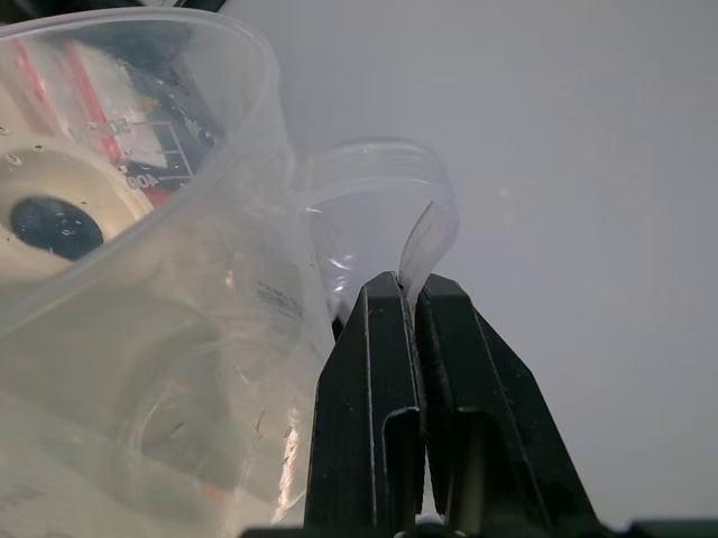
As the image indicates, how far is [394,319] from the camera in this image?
0.071 m

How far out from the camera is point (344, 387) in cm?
6.2

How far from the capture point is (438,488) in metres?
0.070

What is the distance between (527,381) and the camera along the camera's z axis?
0.066 m

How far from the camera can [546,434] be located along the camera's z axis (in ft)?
0.202

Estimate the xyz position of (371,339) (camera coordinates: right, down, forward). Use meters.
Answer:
(0.003, 0.011, 0.068)

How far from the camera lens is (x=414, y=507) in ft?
0.225

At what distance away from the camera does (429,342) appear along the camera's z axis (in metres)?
0.072

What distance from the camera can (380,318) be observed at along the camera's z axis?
7.1cm

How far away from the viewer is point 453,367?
0.219ft
